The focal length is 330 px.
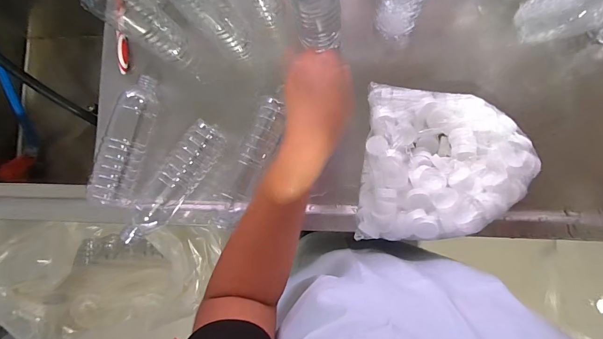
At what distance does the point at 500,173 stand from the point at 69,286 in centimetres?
107.0

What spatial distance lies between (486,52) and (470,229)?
0.352 meters

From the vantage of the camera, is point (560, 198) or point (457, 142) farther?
point (560, 198)

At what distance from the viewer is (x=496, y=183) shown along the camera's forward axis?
39.6cm

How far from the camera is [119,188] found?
526mm

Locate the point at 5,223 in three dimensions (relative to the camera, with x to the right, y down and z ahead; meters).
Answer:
(-0.782, 0.143, 0.899)

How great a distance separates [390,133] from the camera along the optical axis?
45.7 cm

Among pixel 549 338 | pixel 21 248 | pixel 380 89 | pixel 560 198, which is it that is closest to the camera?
pixel 549 338

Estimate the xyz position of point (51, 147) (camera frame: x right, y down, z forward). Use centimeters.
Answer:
(-73.5, -6.6, 99.2)

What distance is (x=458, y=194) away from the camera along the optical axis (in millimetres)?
414

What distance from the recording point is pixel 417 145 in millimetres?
480

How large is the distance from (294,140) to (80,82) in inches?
36.60

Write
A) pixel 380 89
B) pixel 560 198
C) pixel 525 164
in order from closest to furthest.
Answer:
pixel 525 164
pixel 380 89
pixel 560 198

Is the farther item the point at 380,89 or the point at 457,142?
the point at 380,89

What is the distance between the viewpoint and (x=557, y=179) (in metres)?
0.530

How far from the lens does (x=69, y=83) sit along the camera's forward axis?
0.964 m

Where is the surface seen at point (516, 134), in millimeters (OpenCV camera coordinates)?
(271, -44, 417)

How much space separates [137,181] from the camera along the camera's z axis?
1.800ft

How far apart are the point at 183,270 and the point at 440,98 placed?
2.135 feet

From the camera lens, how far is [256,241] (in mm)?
337

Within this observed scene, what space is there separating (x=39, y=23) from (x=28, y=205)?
2.022 ft

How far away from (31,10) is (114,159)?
768 mm

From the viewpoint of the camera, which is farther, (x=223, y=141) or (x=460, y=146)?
(x=223, y=141)
